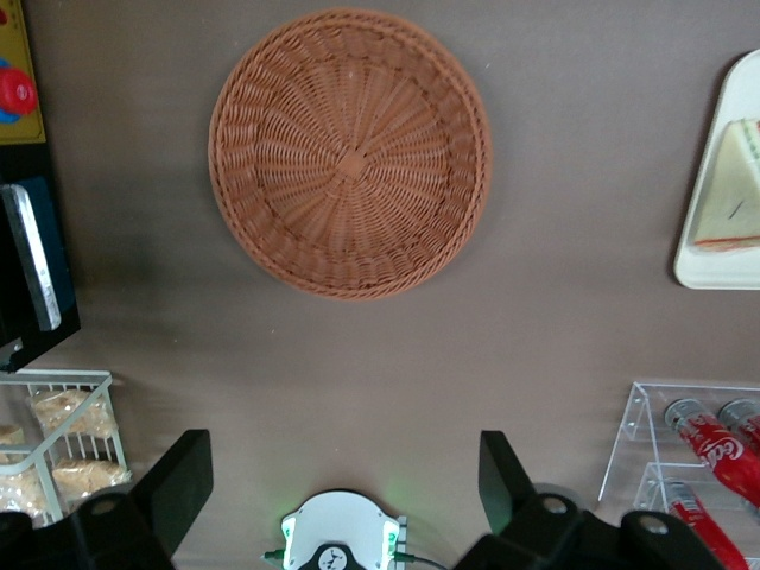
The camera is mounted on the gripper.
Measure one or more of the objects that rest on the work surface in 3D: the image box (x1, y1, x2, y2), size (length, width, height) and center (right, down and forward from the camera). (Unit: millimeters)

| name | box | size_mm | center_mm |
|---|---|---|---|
| brown wicker basket | [209, 10, 492, 299] | [284, 281, 59] | [-33, -131, 502] |

